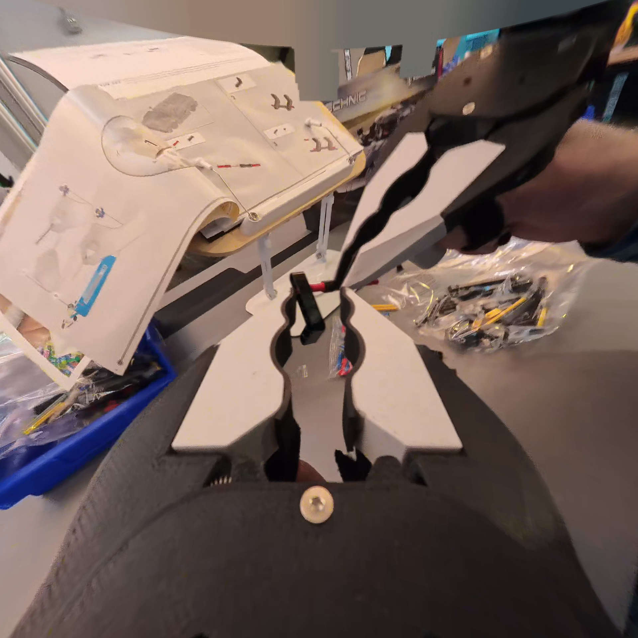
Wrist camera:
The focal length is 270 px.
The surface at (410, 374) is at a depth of 8 cm.
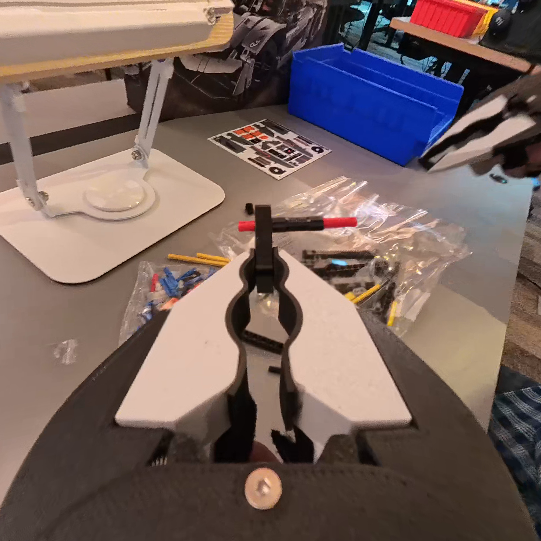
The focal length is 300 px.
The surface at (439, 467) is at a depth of 5 cm.
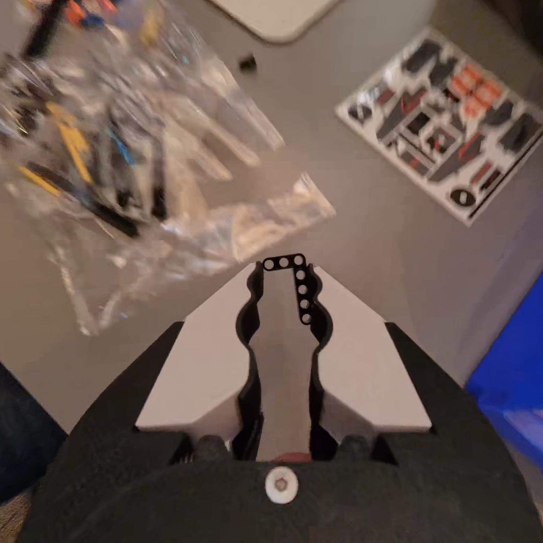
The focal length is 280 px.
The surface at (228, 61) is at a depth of 29 cm.
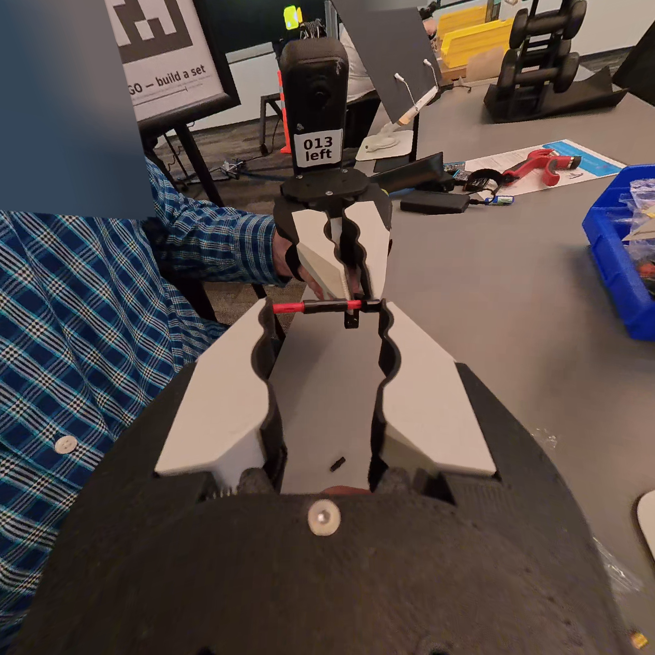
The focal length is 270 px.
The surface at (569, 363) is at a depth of 30 cm.
